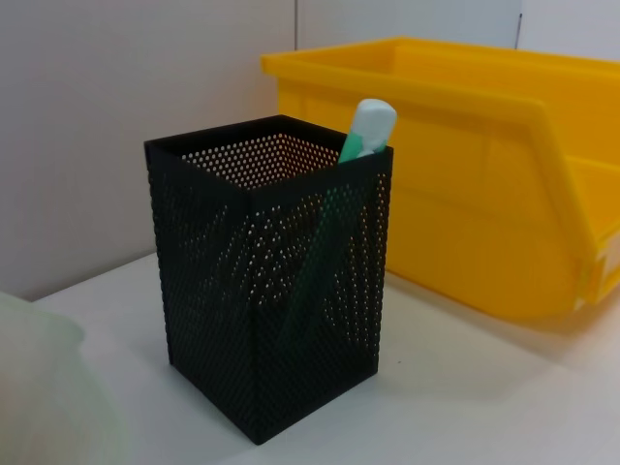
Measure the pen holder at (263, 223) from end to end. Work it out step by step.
Actual size ≈ 13.3 cm
Endpoints: (265, 118), (299, 420)
Apparent size = sqrt((299 - 265)^2 + (420 - 118)^2) = 304 px
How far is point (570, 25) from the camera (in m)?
0.687
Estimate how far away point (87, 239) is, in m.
0.351
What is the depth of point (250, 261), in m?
0.201
